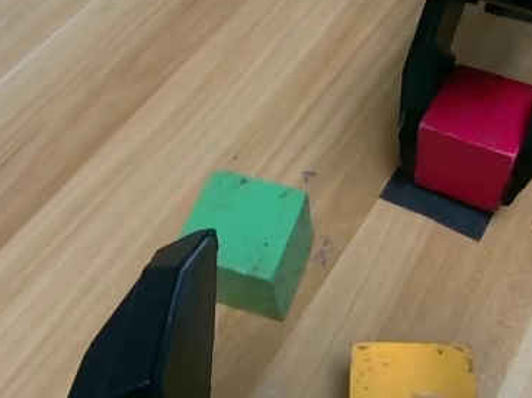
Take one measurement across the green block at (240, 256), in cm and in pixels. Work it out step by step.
Physical size: about 5.4 cm
Edge pixels: (226, 305), (264, 180)
Apparent size = sqrt((264 - 226)^2 + (305 - 180)^2) = 131 px
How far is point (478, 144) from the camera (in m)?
0.231
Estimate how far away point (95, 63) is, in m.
0.322
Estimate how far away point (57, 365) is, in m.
0.226
